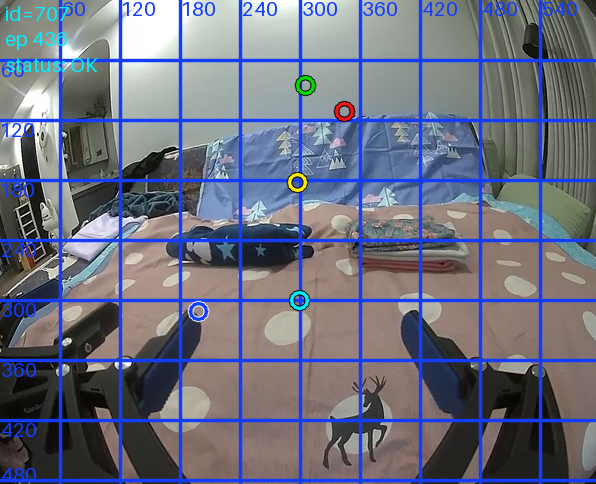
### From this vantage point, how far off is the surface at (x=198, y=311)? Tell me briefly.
I'd say 406 mm.

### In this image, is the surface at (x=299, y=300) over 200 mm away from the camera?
yes

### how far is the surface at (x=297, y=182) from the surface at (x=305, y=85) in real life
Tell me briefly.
It's about 586 mm.

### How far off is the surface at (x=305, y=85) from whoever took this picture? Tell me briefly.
Estimated at 1174 mm.

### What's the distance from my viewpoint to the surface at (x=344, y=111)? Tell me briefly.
The surface at (x=344, y=111) sits about 1188 mm away.

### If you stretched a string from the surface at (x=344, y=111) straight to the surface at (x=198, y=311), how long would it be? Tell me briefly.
I'd say 1220 mm.

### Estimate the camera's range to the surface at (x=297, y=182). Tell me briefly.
1158 mm or so.

